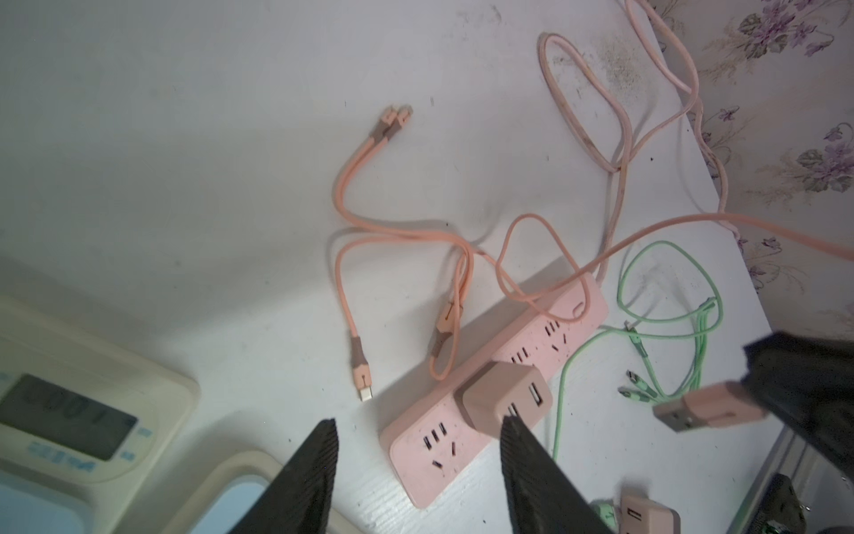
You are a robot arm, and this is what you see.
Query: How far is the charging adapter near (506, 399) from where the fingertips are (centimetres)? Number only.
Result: 9
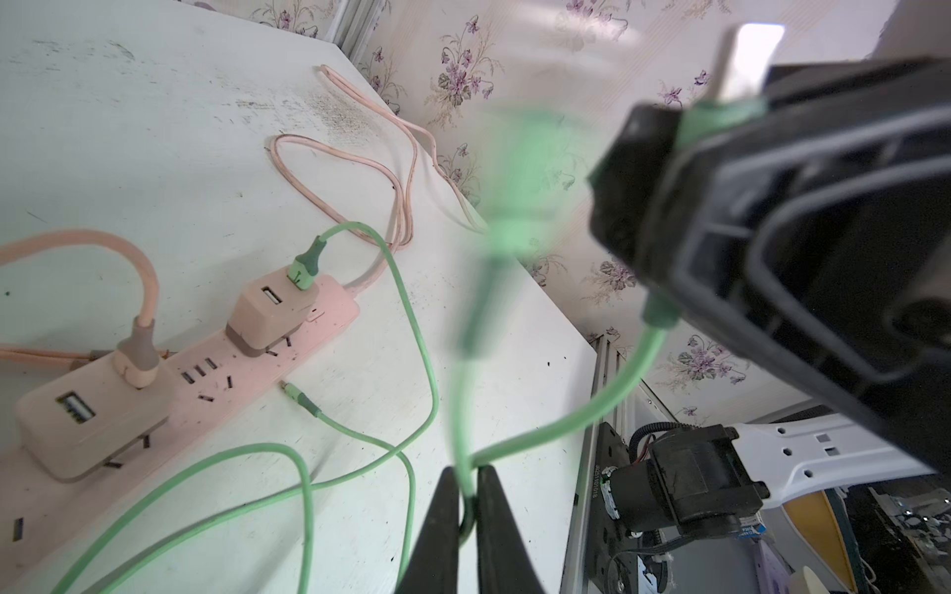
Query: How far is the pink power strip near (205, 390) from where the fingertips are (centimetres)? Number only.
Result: 17
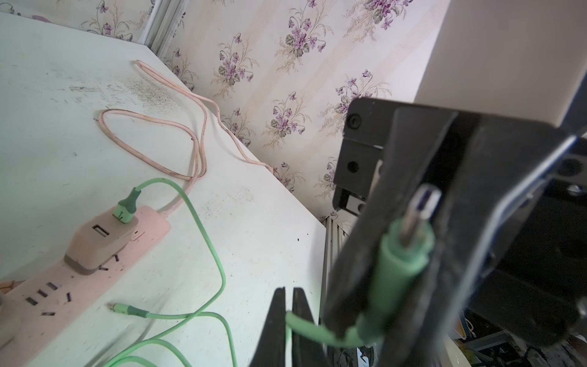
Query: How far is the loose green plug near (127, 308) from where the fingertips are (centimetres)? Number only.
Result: 21
